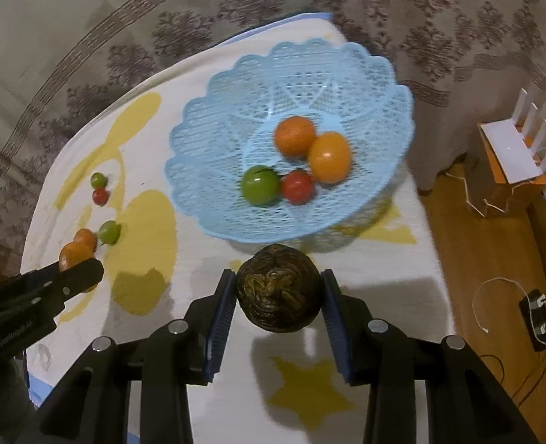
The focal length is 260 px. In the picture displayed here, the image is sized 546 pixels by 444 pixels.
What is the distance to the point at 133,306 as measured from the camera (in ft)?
0.84

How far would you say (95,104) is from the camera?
531mm

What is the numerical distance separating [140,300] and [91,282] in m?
0.11

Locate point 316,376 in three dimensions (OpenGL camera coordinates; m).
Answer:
(0.030, -0.109, -0.162)

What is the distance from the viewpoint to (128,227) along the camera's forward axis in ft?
1.01

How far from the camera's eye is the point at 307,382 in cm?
16.1

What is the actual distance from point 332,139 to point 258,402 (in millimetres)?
211

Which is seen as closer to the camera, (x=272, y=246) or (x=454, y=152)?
(x=272, y=246)

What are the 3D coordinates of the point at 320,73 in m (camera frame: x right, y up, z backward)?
(0.049, 0.153, -0.238)

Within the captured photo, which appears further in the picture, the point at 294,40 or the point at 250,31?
the point at 250,31

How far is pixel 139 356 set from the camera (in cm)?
6.6

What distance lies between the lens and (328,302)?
0.328 feet

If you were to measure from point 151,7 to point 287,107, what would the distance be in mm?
385

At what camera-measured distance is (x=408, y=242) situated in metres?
0.17

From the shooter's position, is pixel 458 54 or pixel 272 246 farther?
pixel 458 54

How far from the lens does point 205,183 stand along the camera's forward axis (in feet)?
0.76

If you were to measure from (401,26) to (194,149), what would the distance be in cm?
46.6

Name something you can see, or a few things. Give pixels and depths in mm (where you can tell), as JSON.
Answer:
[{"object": "white router", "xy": [519, 149]}, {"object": "blue basket", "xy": [210, 132], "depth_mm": 258}, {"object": "dark brown fruit", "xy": [277, 288], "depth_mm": 105}, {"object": "wooden floor", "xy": [489, 256], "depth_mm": 673}]
